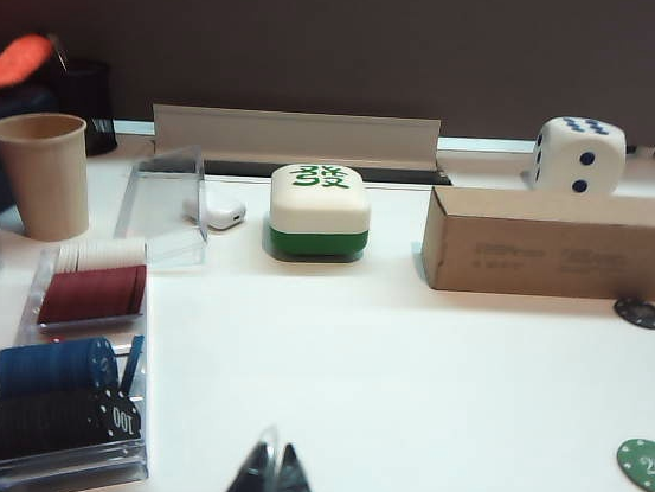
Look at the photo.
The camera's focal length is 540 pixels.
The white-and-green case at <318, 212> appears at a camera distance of 44.3 cm.
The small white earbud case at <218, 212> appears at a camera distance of 50.4 cm.
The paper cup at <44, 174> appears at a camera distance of 44.2 cm.
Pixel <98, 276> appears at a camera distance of 37.0 cm.
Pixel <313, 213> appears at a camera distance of 44.3 cm.
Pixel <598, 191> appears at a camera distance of 60.7 cm.
